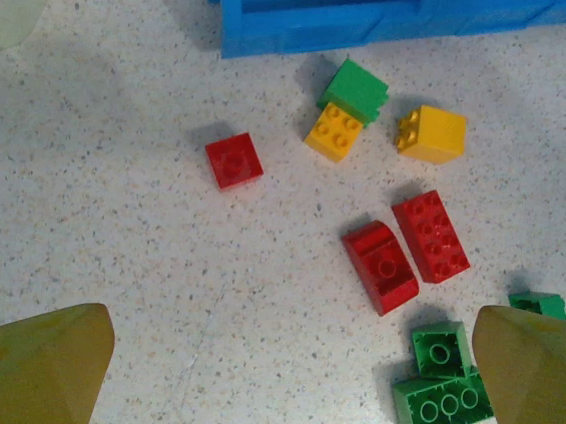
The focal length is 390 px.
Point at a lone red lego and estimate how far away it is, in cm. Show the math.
Pixel: (233, 159)
Edges: (211, 168), (257, 153)
Apparent span = √((257 - 211)² + (168 - 153)²) = 48 px
Actual span ≈ 3.3 cm
Distance from the camera = focal length × actual span / apparent span = 390 × 3.3 / 48 = 26.8 cm
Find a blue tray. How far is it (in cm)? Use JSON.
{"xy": [316, 23], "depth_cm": 26.0}
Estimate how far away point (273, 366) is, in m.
0.266
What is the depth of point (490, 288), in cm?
31.0
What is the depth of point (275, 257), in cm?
28.1
